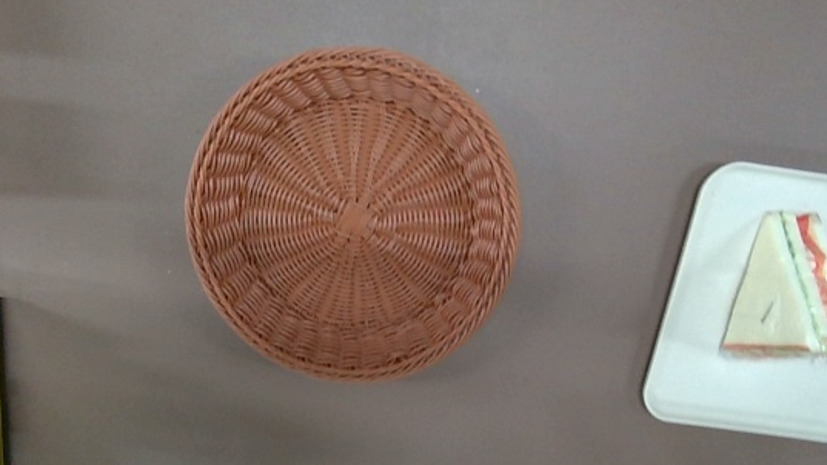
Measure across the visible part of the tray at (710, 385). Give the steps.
True size ~ 27.1 cm
Edges: (758, 433), (793, 170)
Apparent size = sqrt((793 - 758)**2 + (433 - 170)**2) = 265 px
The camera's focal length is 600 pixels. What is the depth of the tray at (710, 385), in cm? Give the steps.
Distance = focal length * true size / apparent size = 600 * 27.1 / 265 = 61.4 cm
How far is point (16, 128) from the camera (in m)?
0.557
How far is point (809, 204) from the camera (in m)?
0.564
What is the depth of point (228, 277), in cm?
55.8
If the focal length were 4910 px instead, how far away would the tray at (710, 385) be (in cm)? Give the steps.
Distance = focal length * true size / apparent size = 4910 * 27.1 / 265 = 502.1 cm
